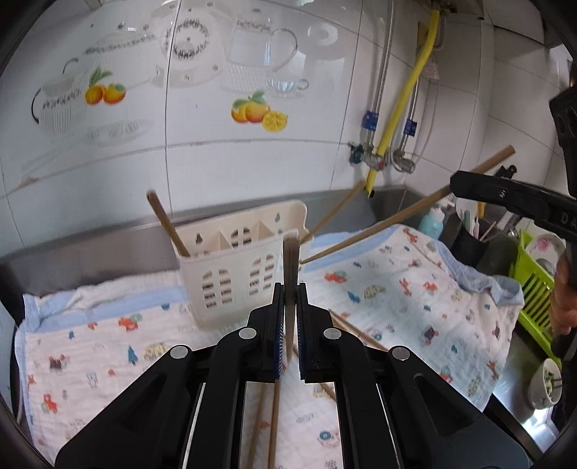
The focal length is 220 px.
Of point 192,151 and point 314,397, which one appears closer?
point 314,397

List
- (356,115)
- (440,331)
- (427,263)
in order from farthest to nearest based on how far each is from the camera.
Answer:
1. (427,263)
2. (356,115)
3. (440,331)

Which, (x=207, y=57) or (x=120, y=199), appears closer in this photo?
(x=207, y=57)

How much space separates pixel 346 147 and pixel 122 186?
431 millimetres

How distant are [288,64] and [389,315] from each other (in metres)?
0.463

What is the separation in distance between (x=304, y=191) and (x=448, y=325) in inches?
16.14

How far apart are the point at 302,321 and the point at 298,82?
14.47 inches

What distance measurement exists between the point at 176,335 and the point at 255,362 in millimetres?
268

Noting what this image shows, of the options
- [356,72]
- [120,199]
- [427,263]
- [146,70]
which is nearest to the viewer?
[146,70]

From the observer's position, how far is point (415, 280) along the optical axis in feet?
1.419

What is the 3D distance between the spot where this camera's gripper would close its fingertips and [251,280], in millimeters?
159

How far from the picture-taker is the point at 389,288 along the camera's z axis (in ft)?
1.330

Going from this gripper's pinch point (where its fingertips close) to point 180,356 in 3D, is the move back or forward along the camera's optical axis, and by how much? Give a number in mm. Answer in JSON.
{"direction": "back", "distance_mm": 68}

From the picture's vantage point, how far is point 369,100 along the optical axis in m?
0.402

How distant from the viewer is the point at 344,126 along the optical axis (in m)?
0.411

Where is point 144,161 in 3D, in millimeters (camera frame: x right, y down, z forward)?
(-213, -105, 260)

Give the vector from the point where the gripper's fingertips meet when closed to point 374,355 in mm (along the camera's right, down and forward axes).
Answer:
(32, 12, -59)

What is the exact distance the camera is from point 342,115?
15.47 inches

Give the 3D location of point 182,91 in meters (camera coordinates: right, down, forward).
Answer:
(-0.151, -0.196, 0.235)

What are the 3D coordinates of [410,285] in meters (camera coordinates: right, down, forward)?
(0.257, 0.113, 0.418)

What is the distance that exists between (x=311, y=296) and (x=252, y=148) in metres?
0.269

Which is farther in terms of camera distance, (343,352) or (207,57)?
(207,57)

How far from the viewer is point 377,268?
1.494ft

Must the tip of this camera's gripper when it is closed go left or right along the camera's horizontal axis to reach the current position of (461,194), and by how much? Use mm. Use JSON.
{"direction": "right", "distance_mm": 115}

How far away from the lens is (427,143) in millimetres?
500

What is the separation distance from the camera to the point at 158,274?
0.327m

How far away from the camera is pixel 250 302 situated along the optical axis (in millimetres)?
305
